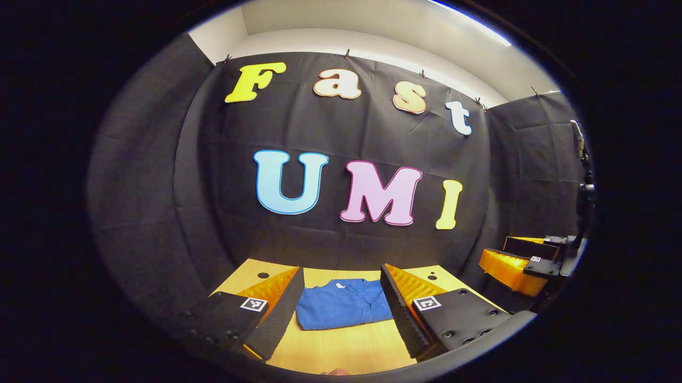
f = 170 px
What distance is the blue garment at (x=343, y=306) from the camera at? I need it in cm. ~50.5 cm
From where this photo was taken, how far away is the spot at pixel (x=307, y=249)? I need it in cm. ~78.5 cm
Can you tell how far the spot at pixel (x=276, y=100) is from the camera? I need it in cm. ~66.0 cm
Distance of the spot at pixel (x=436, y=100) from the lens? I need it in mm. ~721 mm
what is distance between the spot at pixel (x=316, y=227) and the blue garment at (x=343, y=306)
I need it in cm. ~40.7 cm
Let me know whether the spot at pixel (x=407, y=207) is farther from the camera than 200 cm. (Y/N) N
